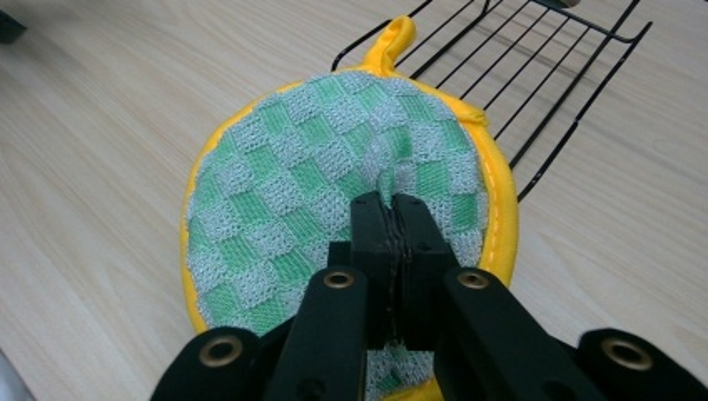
Which is nearer in depth, the round pot holder at x=334, y=201 or the surface at x=598, y=81?
A) the surface at x=598, y=81
B) the round pot holder at x=334, y=201
B

So how far away from us is the surface at x=19, y=313 in this picture?
A) 0.209 m
B) 0.339 m
A

How far away does the surface at x=114, y=336 sit from the point where this was shot?
A) 0.391 m
B) 0.750 m
C) 0.203 m
C

